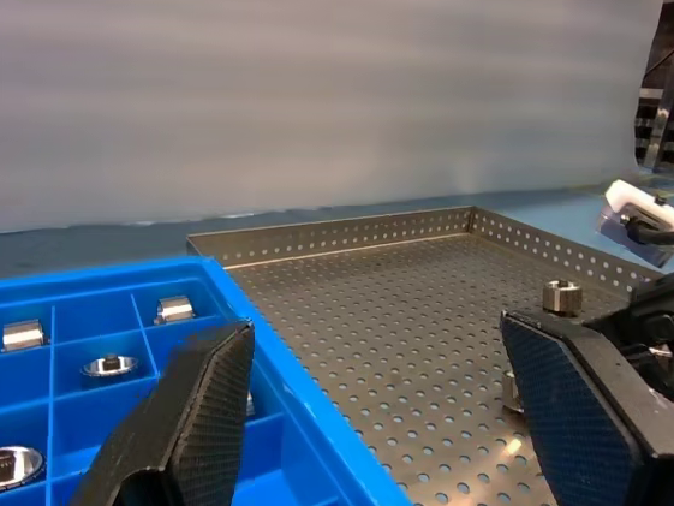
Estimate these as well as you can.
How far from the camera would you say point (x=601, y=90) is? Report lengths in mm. 918 mm from the camera.
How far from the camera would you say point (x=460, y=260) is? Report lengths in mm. 545 mm from the camera.
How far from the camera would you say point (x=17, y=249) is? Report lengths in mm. 473 mm from the camera.
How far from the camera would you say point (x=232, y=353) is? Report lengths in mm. 90 mm from the camera.
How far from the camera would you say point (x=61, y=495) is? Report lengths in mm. 176 mm from the camera.
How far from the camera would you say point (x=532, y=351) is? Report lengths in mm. 92 mm from the camera.
